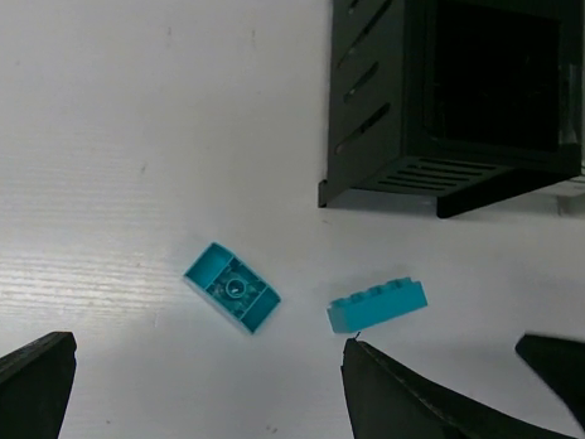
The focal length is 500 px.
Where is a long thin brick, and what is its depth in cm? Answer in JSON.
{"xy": [377, 304], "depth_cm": 35.1}
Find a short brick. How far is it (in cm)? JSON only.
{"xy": [233, 288], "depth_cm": 33.0}
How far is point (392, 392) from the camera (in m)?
0.104
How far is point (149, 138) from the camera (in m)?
0.362
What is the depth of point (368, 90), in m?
0.303
